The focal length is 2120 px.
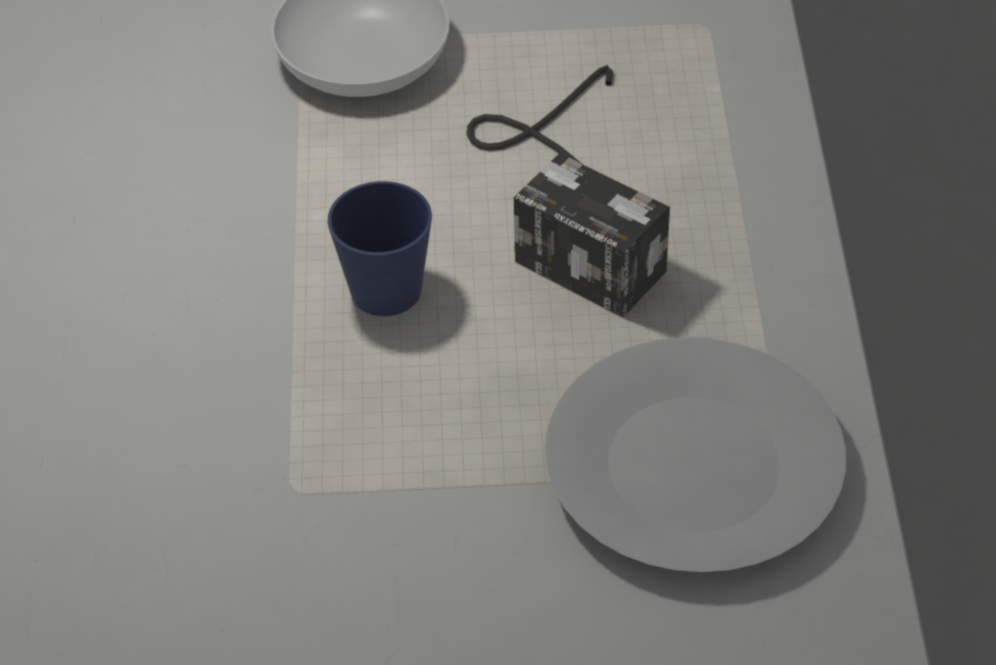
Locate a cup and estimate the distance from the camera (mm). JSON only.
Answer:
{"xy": [382, 230], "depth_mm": 1821}

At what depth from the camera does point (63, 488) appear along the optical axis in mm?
1691

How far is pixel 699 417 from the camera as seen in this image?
1720mm

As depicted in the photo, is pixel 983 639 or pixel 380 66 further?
pixel 983 639

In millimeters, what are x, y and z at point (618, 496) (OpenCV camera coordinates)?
(95, 129, 1668)

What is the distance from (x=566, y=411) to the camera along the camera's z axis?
5.602ft

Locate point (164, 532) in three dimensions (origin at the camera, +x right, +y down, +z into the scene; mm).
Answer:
(-261, 156, 1660)

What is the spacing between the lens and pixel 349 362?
1774 mm

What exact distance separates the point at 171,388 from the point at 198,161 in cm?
27.4

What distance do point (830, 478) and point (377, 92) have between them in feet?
1.916

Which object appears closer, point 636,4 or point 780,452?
point 780,452

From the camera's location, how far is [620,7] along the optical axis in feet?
6.817

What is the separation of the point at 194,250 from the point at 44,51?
12.70 inches

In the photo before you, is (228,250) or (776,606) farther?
(228,250)

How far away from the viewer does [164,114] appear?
1.987m

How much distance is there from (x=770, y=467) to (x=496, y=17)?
1.997ft

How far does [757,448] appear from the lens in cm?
169.8

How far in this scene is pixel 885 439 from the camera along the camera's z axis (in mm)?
2502
